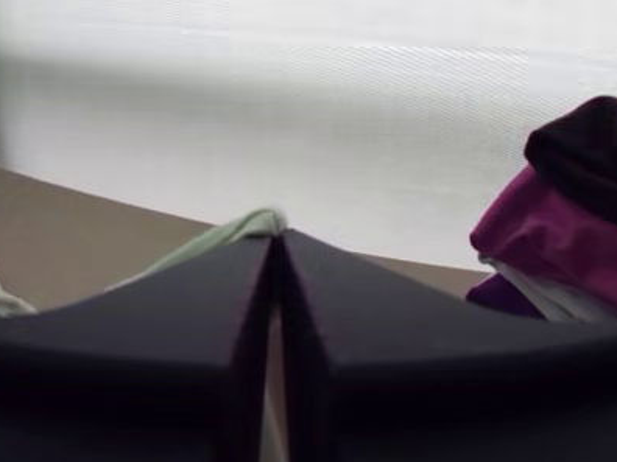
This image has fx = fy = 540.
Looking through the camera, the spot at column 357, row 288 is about 7 centimeters away.
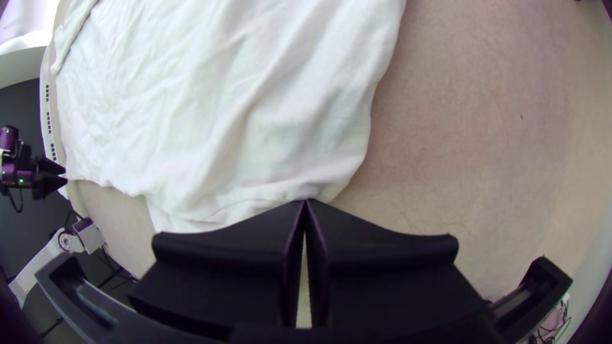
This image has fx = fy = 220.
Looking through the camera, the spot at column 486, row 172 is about 10 centimeters away.
